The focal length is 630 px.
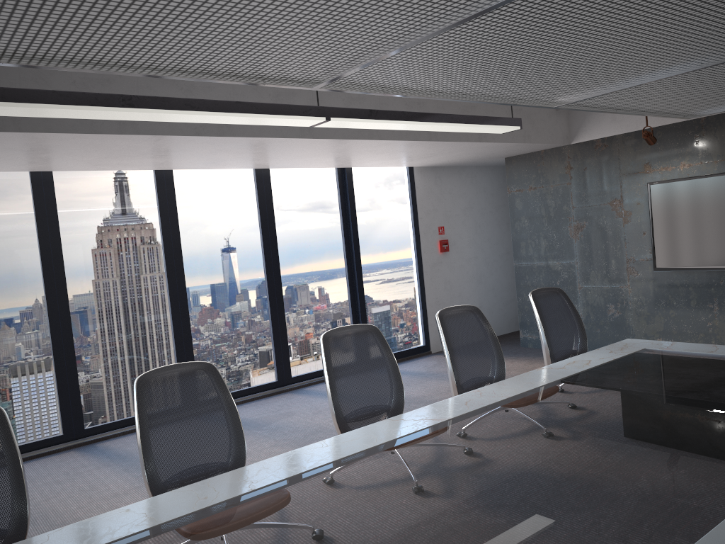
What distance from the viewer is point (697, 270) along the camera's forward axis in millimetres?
6409

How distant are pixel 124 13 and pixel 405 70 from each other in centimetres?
117

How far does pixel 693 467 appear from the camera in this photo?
223 centimetres

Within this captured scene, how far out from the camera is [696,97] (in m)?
3.79

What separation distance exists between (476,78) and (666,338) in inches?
207

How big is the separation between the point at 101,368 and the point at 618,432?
4.97 meters

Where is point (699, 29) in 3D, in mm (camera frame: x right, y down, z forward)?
(1246, -897, 2324)

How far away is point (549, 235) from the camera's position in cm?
792

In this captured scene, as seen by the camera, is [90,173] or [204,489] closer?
[204,489]

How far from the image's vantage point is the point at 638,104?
3.84 metres

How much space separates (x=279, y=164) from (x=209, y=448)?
14.2ft

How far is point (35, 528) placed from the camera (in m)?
4.10

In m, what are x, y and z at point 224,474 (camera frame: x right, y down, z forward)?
(-0.57, 0.84, 2.61)

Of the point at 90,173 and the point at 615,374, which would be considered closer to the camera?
the point at 615,374

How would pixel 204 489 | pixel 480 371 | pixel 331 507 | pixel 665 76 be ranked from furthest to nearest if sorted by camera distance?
pixel 480 371 > pixel 665 76 > pixel 204 489 > pixel 331 507

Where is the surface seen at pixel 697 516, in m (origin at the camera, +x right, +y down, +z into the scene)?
(1.00, 0.73, 1.87)

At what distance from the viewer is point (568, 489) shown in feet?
7.03

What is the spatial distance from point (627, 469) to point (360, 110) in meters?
2.85

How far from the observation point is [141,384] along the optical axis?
9.20 ft

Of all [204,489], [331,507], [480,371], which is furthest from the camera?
[480,371]

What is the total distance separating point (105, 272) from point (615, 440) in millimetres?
5053

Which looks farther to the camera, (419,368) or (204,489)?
(419,368)

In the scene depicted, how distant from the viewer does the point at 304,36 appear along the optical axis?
6.44 feet
